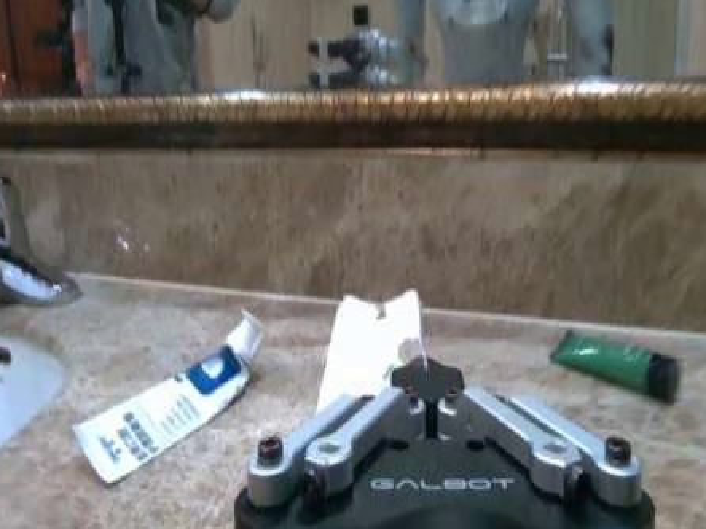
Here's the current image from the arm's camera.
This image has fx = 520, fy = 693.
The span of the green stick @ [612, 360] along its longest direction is 9.7 centimeters.
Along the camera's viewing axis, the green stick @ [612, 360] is 42.1 centimeters out.
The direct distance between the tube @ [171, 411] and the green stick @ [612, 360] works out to 34.8 centimeters.
